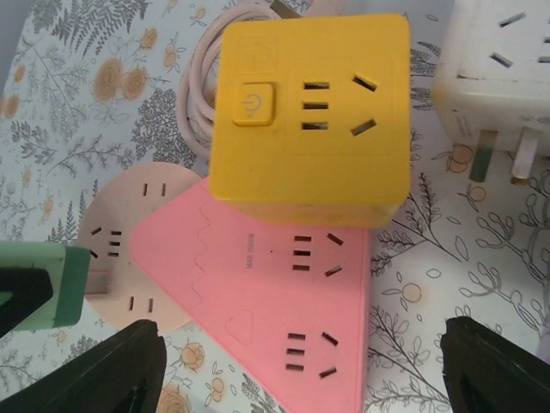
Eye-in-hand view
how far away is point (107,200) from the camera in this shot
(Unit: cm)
22.7 cm
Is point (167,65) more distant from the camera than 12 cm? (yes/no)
yes
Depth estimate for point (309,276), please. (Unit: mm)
161 mm
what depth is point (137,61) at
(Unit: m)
0.321 m
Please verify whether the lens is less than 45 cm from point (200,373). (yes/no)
yes
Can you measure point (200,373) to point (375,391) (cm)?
11.2 cm
